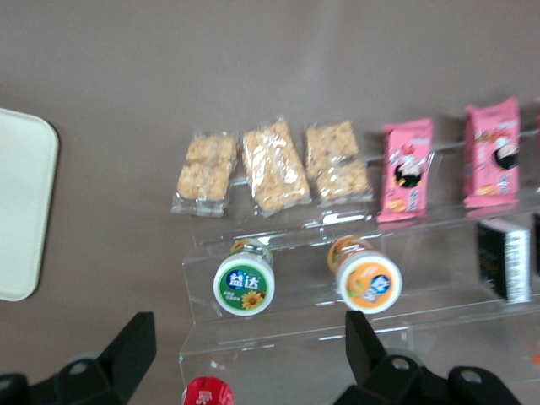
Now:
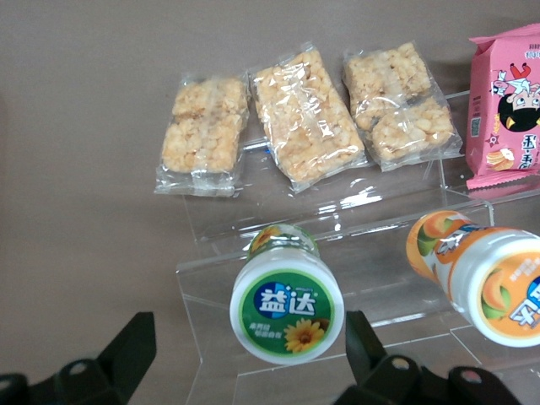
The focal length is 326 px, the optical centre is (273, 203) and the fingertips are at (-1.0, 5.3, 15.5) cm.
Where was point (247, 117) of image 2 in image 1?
[236, 163]
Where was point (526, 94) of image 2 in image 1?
[411, 166]
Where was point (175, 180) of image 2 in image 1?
[184, 204]
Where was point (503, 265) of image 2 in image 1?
[357, 269]
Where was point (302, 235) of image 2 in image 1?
[262, 246]
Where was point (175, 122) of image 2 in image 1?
[187, 165]
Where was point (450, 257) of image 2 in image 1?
[339, 264]
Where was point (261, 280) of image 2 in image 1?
[230, 268]
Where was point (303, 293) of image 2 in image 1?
[252, 276]
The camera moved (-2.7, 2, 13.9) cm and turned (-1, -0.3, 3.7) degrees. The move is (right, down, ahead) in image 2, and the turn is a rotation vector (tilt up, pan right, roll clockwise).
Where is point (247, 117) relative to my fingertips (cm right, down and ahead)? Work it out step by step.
Same point in image 1: (236, 163)
Lens distortion: small
Corrected for the turn = (236, 163) rotated by (1, 0.3, -3.7) degrees = (235, 160)
Parallax in y = 160 - 117 = 43 px
Pixels from centre = 160 - 203 = -43 px
Depth = (focal length · move down - pixels from centre · move ahead) / parallax = (326 · 2 - (-43) · 13.9) / 43 = (652 - (-597.7)) / 43 = 1249.7 / 43 = 29.1 cm
Right of the camera = (x - centre x) · depth / focal length = (247 - 273) · 29.1 / 326 = -2.3 cm
Down from the camera = (y - centre y) · depth / focal length = (117 - 203) · 29.1 / 326 = -7.7 cm
Offset = (right, down, depth) - fingertips = (-2.3, -7.7, 29.1) - (-1.0, 5.3, 15.5) = (-1.3, -13.0, 13.6) cm
If I closed now, would that point be between the fingertips? no
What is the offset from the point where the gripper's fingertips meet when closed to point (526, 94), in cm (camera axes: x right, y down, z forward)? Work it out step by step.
Same point in image 1: (411, 166)
Lens distortion: small
Corrected for the turn = (411, 166) rotated by (1, 0.3, -3.7) degrees = (410, 151)
Parallax in x = 410 - 526 = -116 px
Pixels from centre = 410 - 273 = 137 px
Depth = (focal length · move right - pixels from centre · move ahead) / parallax = (326 · (-2.7) - 137 · 13.9) / (-116) = (-880.2 - 1904.3) / (-116) = -2784.5 / (-116) = 24.0 cm
Right of the camera ≈ 18.8 cm
Down from the camera ≈ -8.1 cm
Offset = (right, down, depth) - fingertips = (18.8, -8.1, 24.0) - (-1.0, 5.3, 15.5) = (19.8, -13.4, 8.5) cm
If I closed now, would that point be between the fingertips? no
